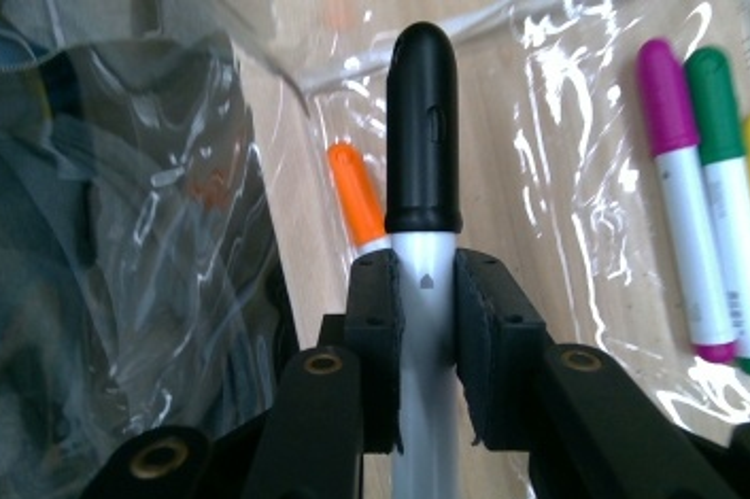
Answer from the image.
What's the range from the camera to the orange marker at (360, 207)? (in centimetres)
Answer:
20 centimetres from the camera.
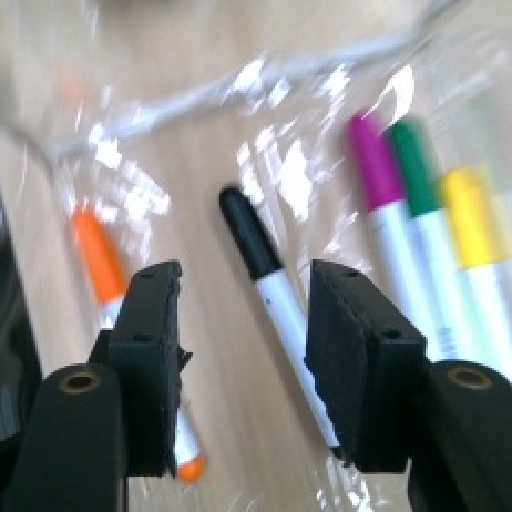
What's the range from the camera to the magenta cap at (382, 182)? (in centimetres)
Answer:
22 centimetres from the camera.
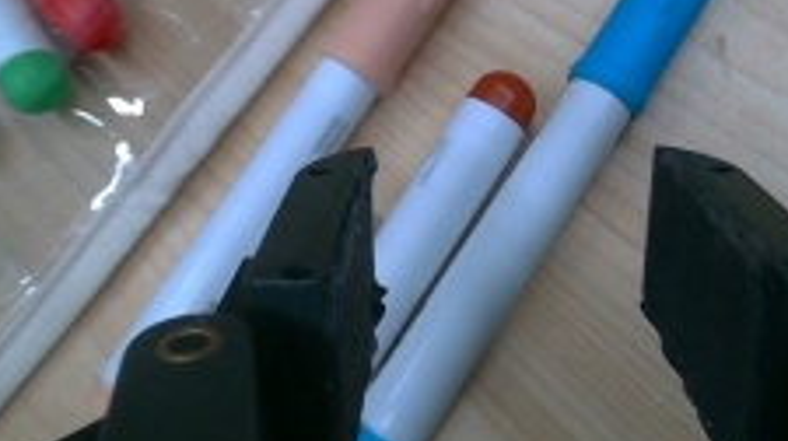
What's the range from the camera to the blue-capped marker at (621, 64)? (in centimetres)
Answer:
15 centimetres from the camera.
